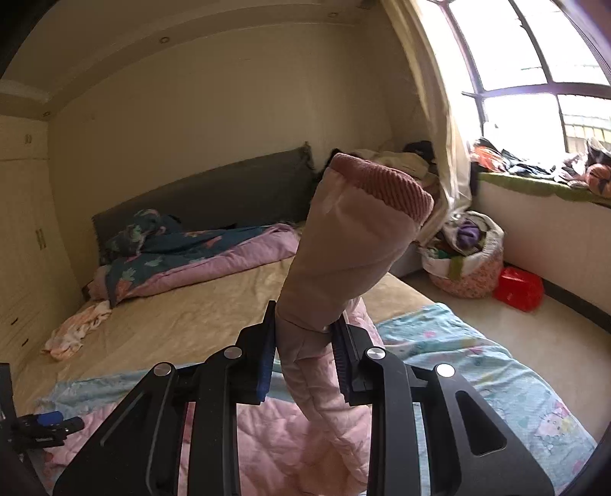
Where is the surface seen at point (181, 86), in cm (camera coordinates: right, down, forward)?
(-117.1, -156.2, 159.9)

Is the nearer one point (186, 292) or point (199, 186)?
point (186, 292)

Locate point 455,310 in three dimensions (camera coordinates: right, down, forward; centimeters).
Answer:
(83.7, 33.0, 107.0)

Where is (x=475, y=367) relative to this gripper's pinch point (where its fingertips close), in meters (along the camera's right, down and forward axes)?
(0.323, 0.186, 0.182)

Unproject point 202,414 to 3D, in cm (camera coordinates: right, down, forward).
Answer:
(-2.6, 4.3, 4.6)

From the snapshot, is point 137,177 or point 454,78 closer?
point 454,78

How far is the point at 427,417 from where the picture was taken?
5.1cm

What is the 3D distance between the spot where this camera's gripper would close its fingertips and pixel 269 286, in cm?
80.5

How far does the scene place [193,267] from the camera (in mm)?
1115

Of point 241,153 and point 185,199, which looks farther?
point 241,153

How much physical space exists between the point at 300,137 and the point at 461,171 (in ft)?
4.617

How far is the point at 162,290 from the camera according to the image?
1058 mm

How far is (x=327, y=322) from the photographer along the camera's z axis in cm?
9.5

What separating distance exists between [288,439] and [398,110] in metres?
2.372

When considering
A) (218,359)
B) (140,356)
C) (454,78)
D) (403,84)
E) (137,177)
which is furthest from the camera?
(137,177)

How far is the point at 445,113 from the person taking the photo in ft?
3.678

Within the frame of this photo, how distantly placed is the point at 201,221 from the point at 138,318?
1051mm

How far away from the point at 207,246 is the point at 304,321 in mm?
1244

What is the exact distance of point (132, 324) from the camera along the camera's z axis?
2.617 feet

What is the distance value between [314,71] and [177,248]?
203.7cm

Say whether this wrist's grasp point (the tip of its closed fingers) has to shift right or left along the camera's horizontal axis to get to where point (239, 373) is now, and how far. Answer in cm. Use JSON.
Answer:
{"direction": "left", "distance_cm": 2.2}

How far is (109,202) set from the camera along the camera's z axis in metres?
1.689

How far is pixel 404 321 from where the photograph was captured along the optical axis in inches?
20.63

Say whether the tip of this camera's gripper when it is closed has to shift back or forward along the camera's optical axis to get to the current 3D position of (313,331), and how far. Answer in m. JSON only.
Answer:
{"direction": "back", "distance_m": 0.031}

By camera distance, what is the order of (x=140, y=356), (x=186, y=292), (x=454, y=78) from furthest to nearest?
(x=454, y=78) → (x=186, y=292) → (x=140, y=356)

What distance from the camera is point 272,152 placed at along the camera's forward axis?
6.427ft

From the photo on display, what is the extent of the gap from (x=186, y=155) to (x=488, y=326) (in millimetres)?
2528
